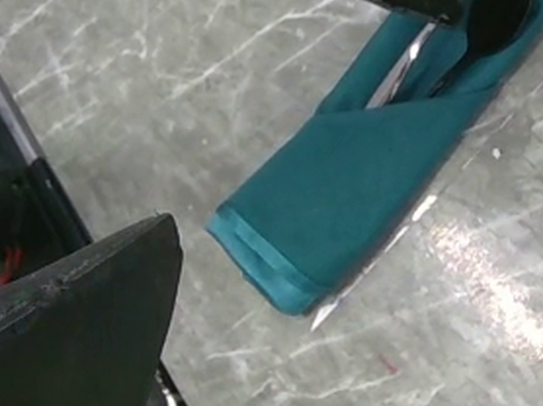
- Range to point 520,323 in inches? Digits only.
= 15.0
- Camera distance of point 313,202 in inches? Digits only.
= 17.1
- What's the camera's distance to point 69,155 in inches? Digits only.
= 24.2
- Could you tell me how far apart point 463,260 and point 266,405 really are in inches? Digits only.
= 6.1
- How far from the camera would you say point 463,260 is in inches? Digits only.
= 15.9
- Along the viewing direction, how far away is point 266,405 in inches? Digits only.
= 18.7
- Which sits in front relative to the camera, point 266,350 or point 6,373?
= point 6,373
- Distance from point 69,155 to point 313,202 in inches? Digits only.
= 9.9
